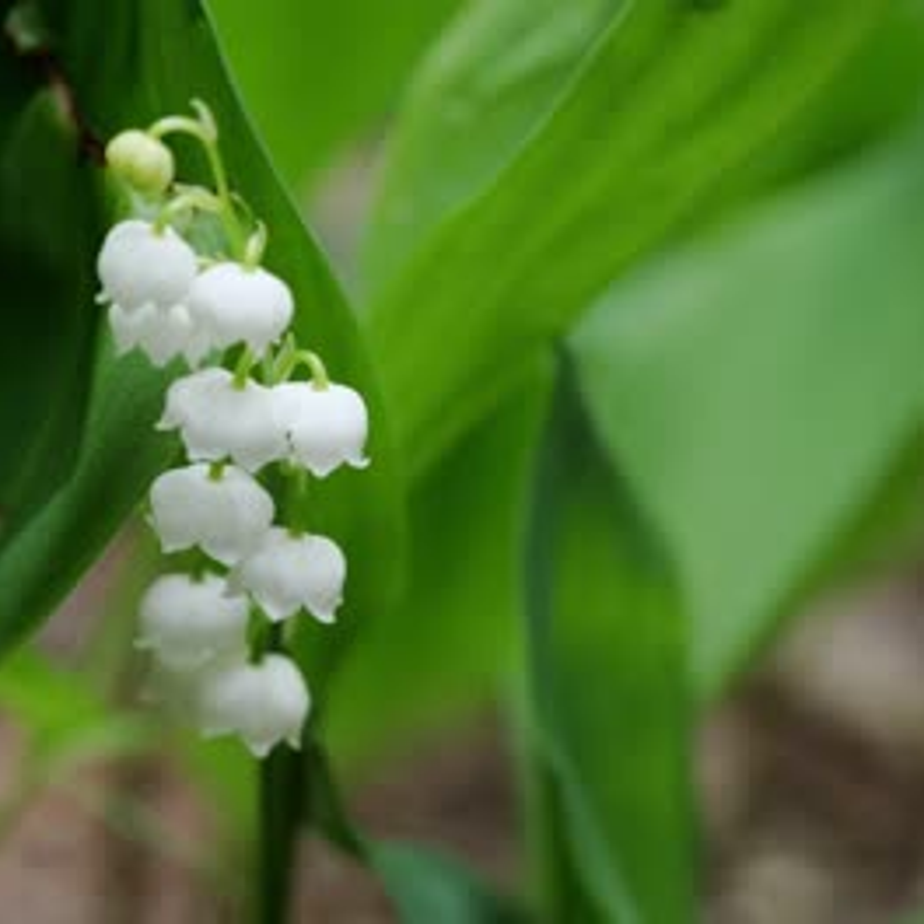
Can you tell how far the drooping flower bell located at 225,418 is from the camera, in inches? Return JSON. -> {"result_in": 9.0}
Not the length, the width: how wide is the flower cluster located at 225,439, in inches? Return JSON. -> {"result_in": 0.6}
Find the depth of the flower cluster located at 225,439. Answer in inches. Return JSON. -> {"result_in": 9.0}
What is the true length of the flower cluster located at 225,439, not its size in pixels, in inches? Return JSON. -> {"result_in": 1.8}
